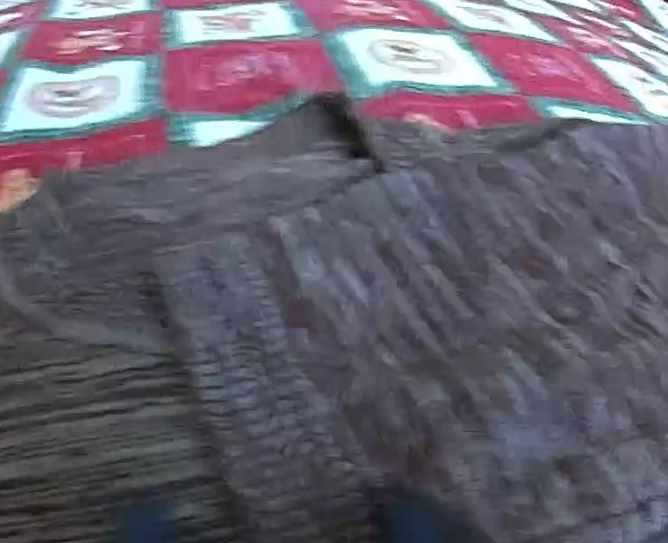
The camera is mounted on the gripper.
What's the 3D distance the spot at pixel [596, 190] to the spot at pixel [101, 136] (millimeters)? around 213 mm
How far does the camera sit from the spot at pixel [560, 67] (millimeters)? around 334 mm
In this picture, how far from the camera is the spot at pixel [91, 348] (millimeters)? around 139 mm
Is the spot at pixel [596, 190] in excess of 500 mm from the lens? Reply YES or NO. NO
Straight-line distance, the spot at pixel [91, 348] to the spot at pixel [346, 195] (millimeters)? around 96 mm
